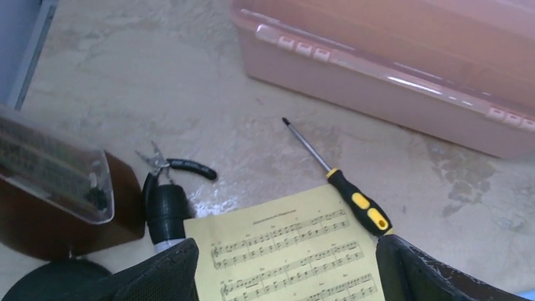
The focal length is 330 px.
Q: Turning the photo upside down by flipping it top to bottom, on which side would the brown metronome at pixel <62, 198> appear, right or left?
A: left
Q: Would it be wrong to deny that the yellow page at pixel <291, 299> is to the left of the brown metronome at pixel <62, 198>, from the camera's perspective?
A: no
